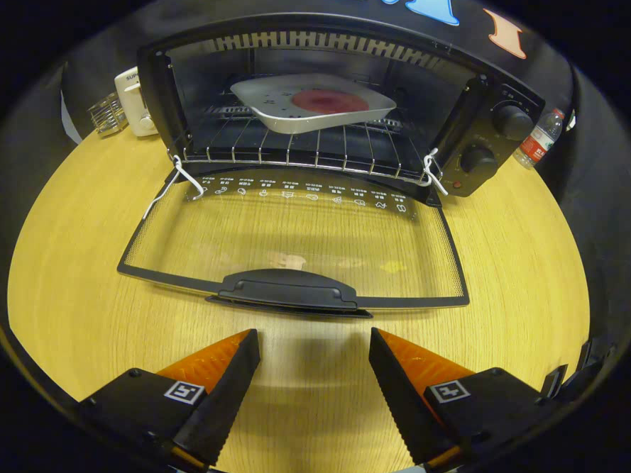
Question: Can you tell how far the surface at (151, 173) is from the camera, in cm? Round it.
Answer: 22 centimeters

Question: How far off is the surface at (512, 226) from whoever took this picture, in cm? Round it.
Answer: 23 centimeters

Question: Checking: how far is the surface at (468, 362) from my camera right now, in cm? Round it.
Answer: 13 centimeters

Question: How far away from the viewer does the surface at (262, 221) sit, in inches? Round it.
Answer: 7 inches

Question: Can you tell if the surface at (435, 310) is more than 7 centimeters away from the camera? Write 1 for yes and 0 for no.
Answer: 1

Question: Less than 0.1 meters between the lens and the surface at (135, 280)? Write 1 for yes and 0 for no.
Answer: 0

